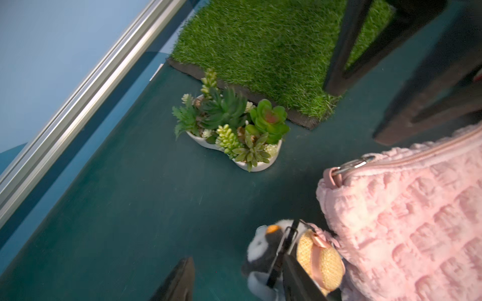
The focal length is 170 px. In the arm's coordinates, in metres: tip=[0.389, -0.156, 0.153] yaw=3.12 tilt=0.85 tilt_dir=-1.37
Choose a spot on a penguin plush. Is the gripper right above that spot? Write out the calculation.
Penguin plush: at (263, 247)
Going straight down, the gripper lands at: (252, 247)
Error right in the image ~ 0.009 m
Error up in the image ~ 0.000 m
Image right, in the arm's axes = (cos(yaw), sin(yaw)) = (cos(3.12), sin(3.12)) = (-1.000, 0.022)
Image up, in the arm's axes = (-sin(yaw), cos(yaw)) = (-0.022, -1.000)
Move = error right * image right + error up * image up = 0.009 * (-1.000, 0.022) + 0.000 * (-0.022, -1.000) = (-0.009, 0.000) m
New position = tip + move = (0.389, -0.156) + (-0.009, 0.000) = (0.380, -0.156) m
Distance to move = sqrt((-0.009)**2 + 0.000**2) = 0.009 m
Lined up (within 0.02 m)? 0.009 < 0.02, so yes
